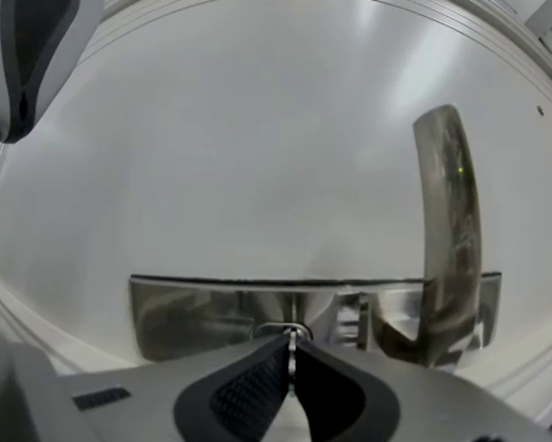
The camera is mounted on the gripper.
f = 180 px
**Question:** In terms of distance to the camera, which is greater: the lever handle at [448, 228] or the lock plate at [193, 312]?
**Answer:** The lock plate sits farther back.

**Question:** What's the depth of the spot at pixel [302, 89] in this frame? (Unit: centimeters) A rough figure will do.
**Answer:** Somewhere near 13 centimeters.

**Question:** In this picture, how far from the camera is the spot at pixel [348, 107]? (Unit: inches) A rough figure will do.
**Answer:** The depth is 5 inches.

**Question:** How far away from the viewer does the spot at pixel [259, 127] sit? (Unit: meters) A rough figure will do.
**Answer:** Close to 0.13 meters.

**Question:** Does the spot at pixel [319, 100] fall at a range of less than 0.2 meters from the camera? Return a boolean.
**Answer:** true

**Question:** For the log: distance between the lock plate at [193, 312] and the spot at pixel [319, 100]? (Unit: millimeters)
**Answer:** Just about 181 millimeters.

